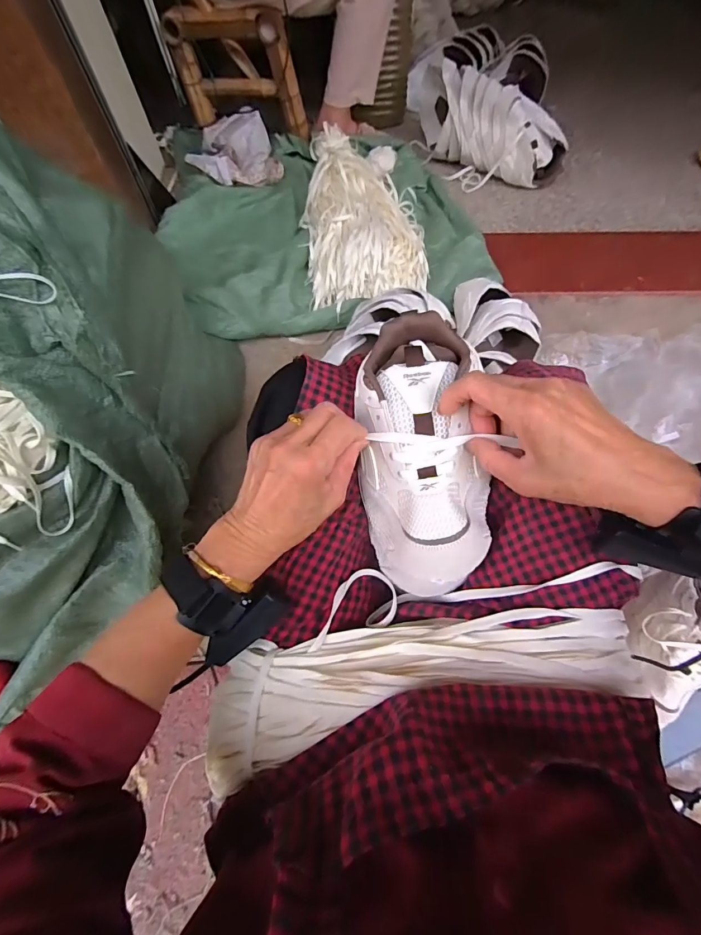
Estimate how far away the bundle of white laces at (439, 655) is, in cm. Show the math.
Endpoints: (206, 731), (626, 630)
Actual span: about 34.6 cm
Span in the image = sqrt((626 - 206)^2 + (731 - 630)^2) = 432 px
Focal length: about 410 px
Distance from the camera = focal length * actual span / span in the image = 410 * 34.6 / 432 = 32.8 cm
